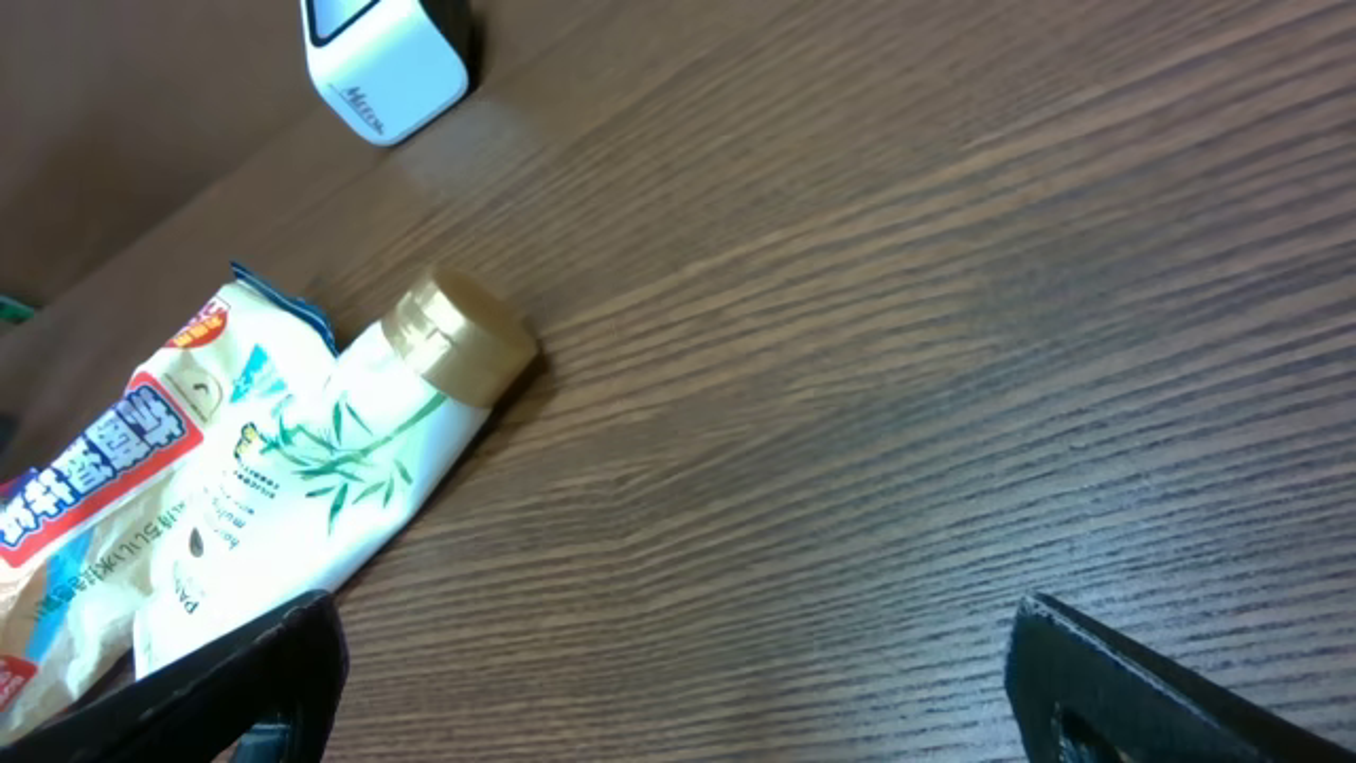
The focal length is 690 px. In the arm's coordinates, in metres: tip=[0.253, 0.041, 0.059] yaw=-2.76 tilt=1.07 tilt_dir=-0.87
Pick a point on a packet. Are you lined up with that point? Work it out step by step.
Packet: pixel (92, 511)
Spot straight below the gripper: (841, 697)
Offset right in the image ≈ -0.302 m
Offset up in the image ≈ 0.081 m
Image right, in the arm's axes = (cos(yaw), sin(yaw)) = (cos(-2.76), sin(-2.76)) = (-0.928, -0.372)
Image up, in the arm's axes = (-sin(yaw), cos(yaw)) = (0.372, -0.928)
Move = offset right * image right + offset up * image up = -0.302 * (-0.928, -0.372) + 0.081 * (0.372, -0.928) = (0.310, 0.037) m
New position = tip + move = (0.253, 0.041) + (0.310, 0.037) = (0.563, 0.078) m
Distance to move = sqrt(0.310^2 + 0.037^2) = 0.312 m
Lined up (within 0.02 m)? 0.312 >= 0.02, so no
